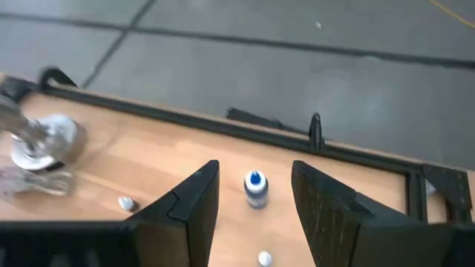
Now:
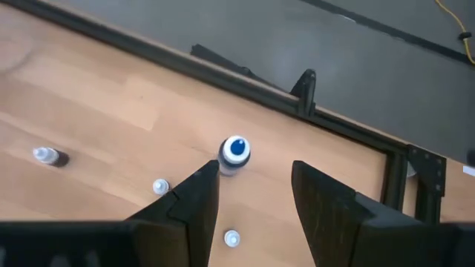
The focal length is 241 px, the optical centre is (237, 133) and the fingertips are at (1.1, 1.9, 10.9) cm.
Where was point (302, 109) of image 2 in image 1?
[313, 145]
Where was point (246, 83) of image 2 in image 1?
[265, 132]
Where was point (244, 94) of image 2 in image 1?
[265, 141]
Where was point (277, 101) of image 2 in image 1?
[293, 143]
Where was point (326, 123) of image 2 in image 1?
[337, 154]
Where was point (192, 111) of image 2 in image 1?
[227, 160]
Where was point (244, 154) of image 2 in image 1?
[261, 183]
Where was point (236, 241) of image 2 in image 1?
[268, 260]
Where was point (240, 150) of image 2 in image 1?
[258, 180]
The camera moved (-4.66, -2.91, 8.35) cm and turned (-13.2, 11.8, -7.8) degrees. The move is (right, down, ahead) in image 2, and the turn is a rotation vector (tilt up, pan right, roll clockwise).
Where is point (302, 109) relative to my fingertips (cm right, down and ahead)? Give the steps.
Match in image 1: (313, 145)
Lens distortion: small
Without the rotation = (313, 145) rotated by (13.2, -11.8, 7.8) degrees = (263, 96)
Disparity in x = 263 - 302 = -39 px
Pixels from centre = 263 - 237 = 26 px
Depth = (focal length · move right - pixels from centre · move ahead) / disparity = (241 · (-4.66) - 26 · 8.35) / (-39) = (-1123.06 - 217.1) / (-39) = -1340.16 / (-39) = 34.4 cm
Right of the camera = (x - centre x) · depth / focal length = (302 - 237) · 34.4 / 241 = 9.3 cm
Down from the camera = (y - centre y) · depth / focal length = (109 - 133) · 34.4 / 241 = -3.4 cm
From the fingertips = (right, down, depth) - fingertips = (9.3, -3.4, 34.4) - (1.1, 1.9, 10.9) = (8.2, -5.3, 23.5) cm
Is that point where the fingertips would close? no
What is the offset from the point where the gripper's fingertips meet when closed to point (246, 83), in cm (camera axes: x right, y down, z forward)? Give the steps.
Match in image 1: (265, 132)
Lens distortion: small
Without the rotation = (265, 132) rotated by (13.2, -11.8, 7.8) degrees = (219, 76)
Disparity in x = 219 - 246 = -27 px
Pixels from centre = 219 - 237 = -18 px
Depth = (focal length · move right - pixels from centre · move ahead) / disparity = (241 · (-4.66) - (-18) · 8.35) / (-27) = (-1123.06 - (-150.3)) / (-27) = -972.76 / (-27) = 36.0 cm
Right of the camera ≈ 1.3 cm
Down from the camera ≈ -7.6 cm
From the fingertips = (right, down, depth) - fingertips = (1.3, -7.6, 36.0) - (1.1, 1.9, 10.9) = (0.2, -9.5, 25.1) cm
Is that point where the fingertips would close? no
